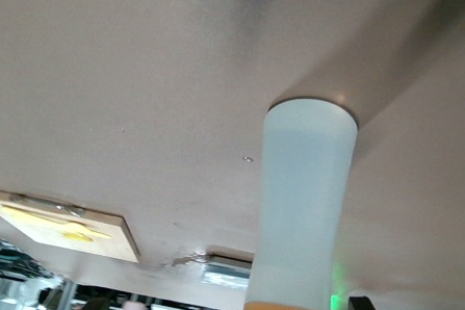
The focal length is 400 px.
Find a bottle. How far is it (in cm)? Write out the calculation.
Location: (302, 217)
Edge pixels: (258, 245), (333, 254)
Size in pixels = √((333 − 258)² + (254 − 245)²) = 76 px
Physical size ≈ 4.8 cm
Distance = focal length × physical size / size in pixels = 400 × 4.8 / 76 = 25.3 cm
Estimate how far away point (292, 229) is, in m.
0.253
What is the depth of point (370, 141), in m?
0.324
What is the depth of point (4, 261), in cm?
141.2
